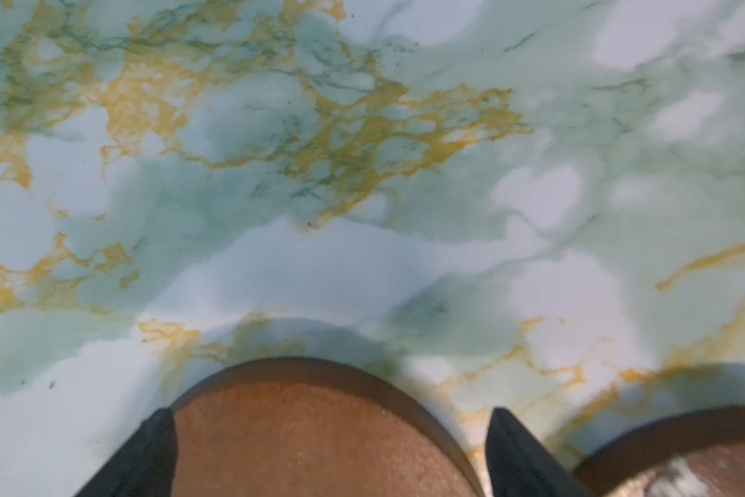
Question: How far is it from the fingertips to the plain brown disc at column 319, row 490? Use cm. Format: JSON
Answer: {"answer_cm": 2.7}

